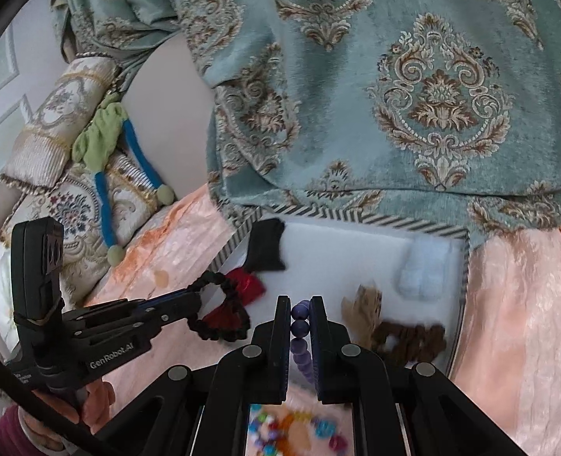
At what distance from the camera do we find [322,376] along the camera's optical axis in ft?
0.214

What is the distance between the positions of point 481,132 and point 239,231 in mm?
401

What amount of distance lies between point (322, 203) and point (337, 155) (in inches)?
3.27

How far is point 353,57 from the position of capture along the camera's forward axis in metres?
0.287

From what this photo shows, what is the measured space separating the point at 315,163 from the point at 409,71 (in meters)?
0.225

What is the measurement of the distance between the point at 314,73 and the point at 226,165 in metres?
0.248

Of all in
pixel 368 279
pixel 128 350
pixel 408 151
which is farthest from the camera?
pixel 408 151

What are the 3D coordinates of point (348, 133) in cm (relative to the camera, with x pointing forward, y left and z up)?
(34.5, -10.4, 14.8)

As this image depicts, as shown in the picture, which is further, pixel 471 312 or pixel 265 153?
pixel 265 153

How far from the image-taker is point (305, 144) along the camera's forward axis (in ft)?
1.298

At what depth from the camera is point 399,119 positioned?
0.286m

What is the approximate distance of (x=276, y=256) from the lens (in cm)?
33.6

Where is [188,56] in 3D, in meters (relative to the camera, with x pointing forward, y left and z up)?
(0.437, 0.224, 0.411)

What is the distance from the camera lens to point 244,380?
62 millimetres

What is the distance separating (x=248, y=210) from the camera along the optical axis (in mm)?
467

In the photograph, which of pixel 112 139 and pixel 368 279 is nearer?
pixel 368 279

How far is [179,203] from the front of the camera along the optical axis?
63.7 cm
